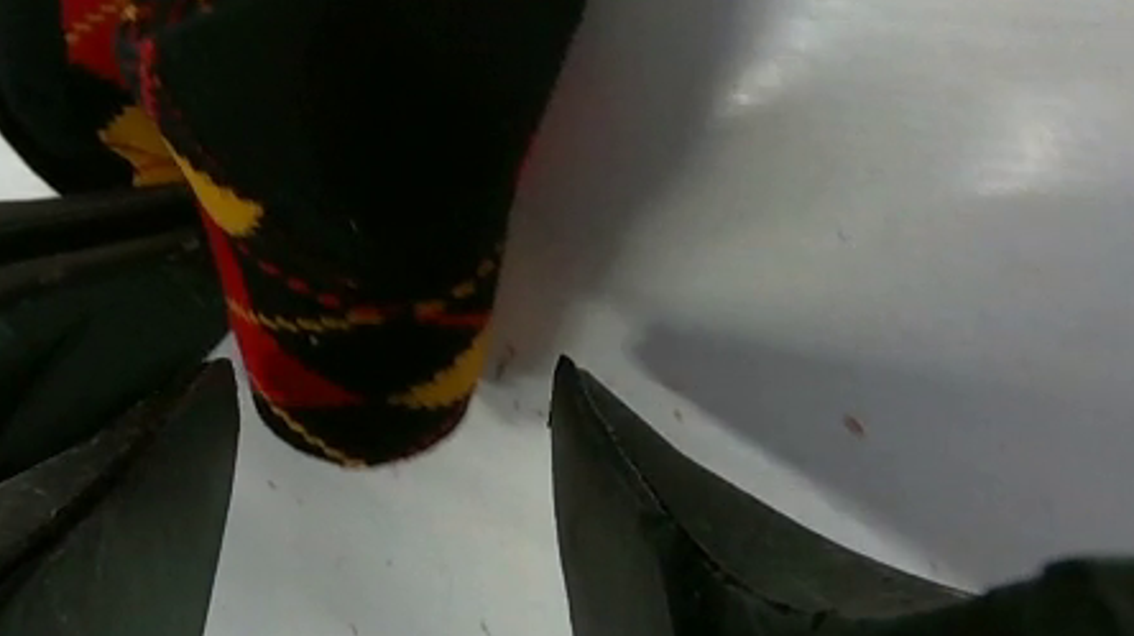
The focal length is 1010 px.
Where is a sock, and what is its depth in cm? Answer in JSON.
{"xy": [346, 108], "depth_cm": 11.6}
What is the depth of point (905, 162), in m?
0.115
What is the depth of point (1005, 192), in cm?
10.9
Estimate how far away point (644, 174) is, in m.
0.142
